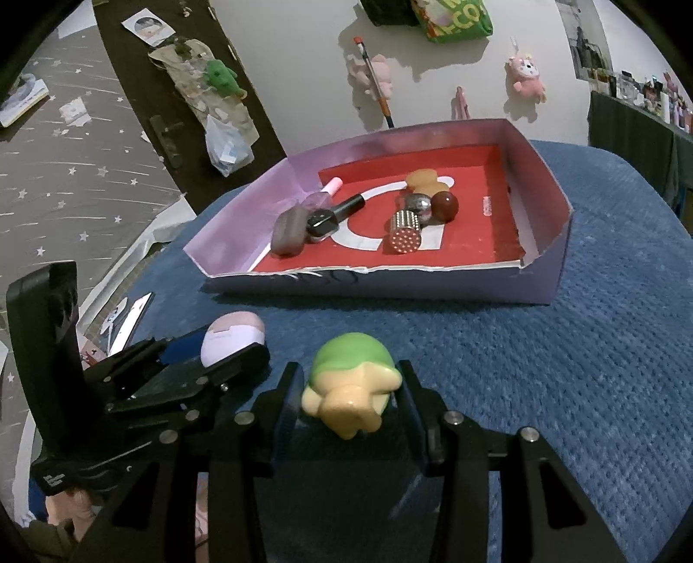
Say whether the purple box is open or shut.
The purple box is open at the top.
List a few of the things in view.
gripper, box, small balls, blue cover, pencil, hanging plush toys
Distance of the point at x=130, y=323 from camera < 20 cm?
No.
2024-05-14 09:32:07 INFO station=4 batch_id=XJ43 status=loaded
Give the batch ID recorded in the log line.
XJ43
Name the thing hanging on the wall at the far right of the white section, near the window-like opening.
a small pink plush toy
